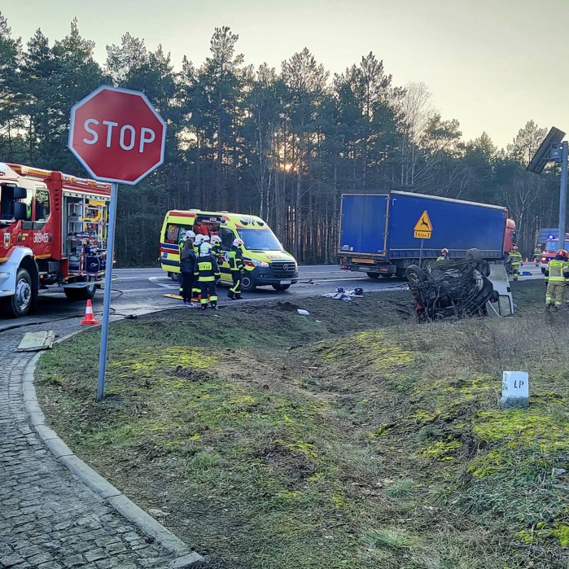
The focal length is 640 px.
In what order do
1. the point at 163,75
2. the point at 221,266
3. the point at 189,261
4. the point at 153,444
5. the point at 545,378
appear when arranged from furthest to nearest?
the point at 163,75 > the point at 221,266 > the point at 189,261 > the point at 545,378 > the point at 153,444

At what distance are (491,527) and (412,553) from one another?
66 cm

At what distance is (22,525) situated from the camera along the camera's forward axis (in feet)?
13.6

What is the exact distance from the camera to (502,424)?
19.0 feet

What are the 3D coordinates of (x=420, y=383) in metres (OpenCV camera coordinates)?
(1.70, 1.24, 7.90)

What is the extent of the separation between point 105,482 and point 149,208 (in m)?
42.7

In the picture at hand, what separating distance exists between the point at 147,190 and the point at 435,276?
104 ft

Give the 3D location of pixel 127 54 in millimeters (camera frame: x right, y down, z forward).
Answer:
(-11859, -17350, 49098)

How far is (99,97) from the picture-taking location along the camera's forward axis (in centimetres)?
656

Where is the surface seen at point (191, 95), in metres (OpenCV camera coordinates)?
(-6.65, -13.57, 46.49)

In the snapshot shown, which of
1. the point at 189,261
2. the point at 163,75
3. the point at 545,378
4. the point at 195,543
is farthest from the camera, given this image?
the point at 163,75

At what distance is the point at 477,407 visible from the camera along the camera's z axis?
645cm

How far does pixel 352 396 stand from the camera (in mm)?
8229

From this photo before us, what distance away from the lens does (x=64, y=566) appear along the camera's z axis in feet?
11.9

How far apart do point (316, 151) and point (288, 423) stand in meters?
45.7

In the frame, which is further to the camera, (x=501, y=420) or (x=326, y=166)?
(x=326, y=166)

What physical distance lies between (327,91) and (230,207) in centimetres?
1252

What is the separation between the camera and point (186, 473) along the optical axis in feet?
16.8

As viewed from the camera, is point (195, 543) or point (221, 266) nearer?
point (195, 543)

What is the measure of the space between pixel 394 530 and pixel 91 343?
7.36 metres

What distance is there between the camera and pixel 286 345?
12.6 m

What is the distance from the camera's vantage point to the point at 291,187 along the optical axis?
5346cm

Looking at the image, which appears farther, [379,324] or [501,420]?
[379,324]
